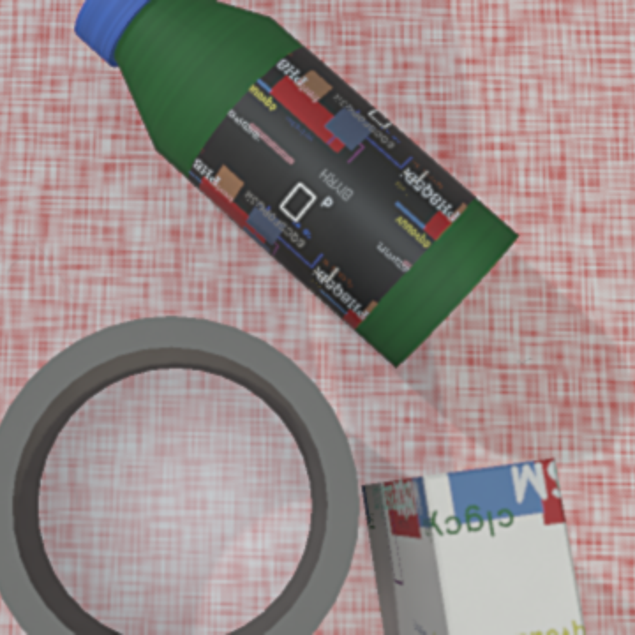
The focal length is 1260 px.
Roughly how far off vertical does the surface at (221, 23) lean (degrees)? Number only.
57
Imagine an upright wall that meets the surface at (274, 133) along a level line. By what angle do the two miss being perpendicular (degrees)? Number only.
12
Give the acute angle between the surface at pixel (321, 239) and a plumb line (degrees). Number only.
49
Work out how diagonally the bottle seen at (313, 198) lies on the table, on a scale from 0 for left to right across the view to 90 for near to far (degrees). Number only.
42
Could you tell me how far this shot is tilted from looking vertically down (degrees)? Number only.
10
